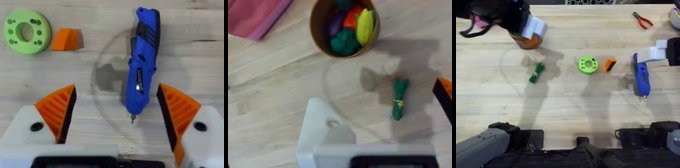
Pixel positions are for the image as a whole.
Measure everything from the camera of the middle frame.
Query: how far behind point <415, 42>, depth-wise, is point <328, 86>?
[1] 6.7 cm
[2] 3.7 cm
Result: 1
Query: How far is point <415, 42> from the bucket seen at <344, 25>?
[1] 29.3 cm
[2] 17.8 cm
Result: 2
Query: Could you work out the distance between point <272, 31> and point <341, 87>?
[1] 42.8 cm
[2] 27.6 cm
[3] 66.4 cm
Result: 2
Query: Which is closer to the camera if you compare point <272, 31> and the bucket seen at <344, 25>?
[1] point <272, 31>
[2] the bucket seen at <344, 25>
Result: 2
Query: Work out how far point <357, 131> is from the camera's viewpoint.
[1] 44.8 cm
[2] 298.1 cm
[3] 158.4 cm
[4] 84.2 cm
Result: 1
Query: How far apart, point to point, are point <383, 129> and point <328, 86>?
[1] 10.0 cm
[2] 35.0 cm
[3] 18.7 cm
Result: 3
